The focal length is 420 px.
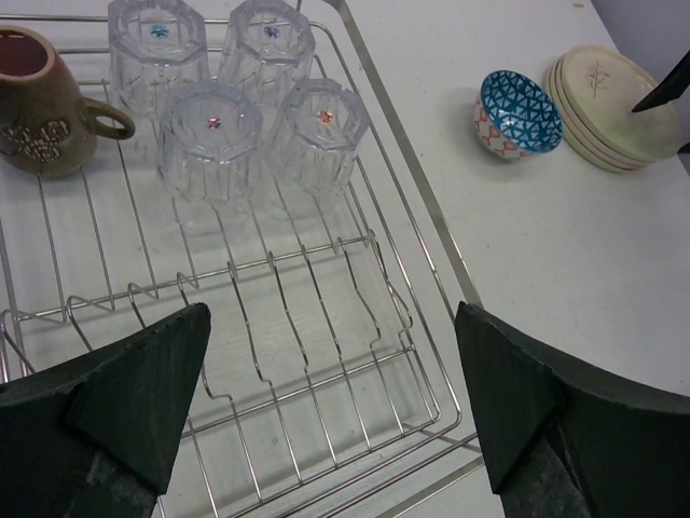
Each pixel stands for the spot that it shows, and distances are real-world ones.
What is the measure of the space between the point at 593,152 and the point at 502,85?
0.175m

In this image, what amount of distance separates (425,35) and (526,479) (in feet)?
1.972

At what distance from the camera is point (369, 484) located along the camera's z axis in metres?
0.343

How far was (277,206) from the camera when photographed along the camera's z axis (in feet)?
1.316

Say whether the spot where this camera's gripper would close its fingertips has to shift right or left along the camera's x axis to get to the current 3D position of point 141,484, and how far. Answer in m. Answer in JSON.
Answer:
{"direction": "left", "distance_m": 0.042}

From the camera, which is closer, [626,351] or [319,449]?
[319,449]

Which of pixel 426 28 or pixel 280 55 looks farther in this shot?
pixel 426 28

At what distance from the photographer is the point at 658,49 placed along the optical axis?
0.738 m

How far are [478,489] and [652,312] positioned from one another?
1.139ft

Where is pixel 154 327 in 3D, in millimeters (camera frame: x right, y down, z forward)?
(-54, 18, 116)

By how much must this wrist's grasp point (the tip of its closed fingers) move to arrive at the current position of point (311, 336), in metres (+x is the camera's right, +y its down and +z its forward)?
(-0.028, 0.040, 0.222)

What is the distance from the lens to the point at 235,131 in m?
0.283

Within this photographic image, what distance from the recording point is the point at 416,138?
49.7 cm

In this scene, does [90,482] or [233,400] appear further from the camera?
[233,400]

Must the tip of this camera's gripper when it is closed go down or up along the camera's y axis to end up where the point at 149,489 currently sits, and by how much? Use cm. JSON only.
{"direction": "down", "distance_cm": 3.2}

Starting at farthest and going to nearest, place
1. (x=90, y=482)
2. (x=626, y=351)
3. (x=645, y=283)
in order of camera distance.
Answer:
(x=645, y=283) → (x=626, y=351) → (x=90, y=482)

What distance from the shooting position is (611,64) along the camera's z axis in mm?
640

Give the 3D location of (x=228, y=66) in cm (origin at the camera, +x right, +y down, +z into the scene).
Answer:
(-10.0, -15.8, 33.8)

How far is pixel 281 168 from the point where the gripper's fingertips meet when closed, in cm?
22.1

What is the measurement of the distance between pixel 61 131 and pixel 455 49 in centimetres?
49.9

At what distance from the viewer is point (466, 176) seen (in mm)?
503

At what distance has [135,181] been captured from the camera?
363mm

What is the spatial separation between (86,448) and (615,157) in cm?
67.0

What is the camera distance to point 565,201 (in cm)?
55.0

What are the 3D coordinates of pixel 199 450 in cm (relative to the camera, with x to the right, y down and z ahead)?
(-11.3, 13.9, 30.9)

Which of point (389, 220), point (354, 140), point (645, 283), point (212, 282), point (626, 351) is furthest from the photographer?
point (645, 283)

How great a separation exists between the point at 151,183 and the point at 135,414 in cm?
31.6
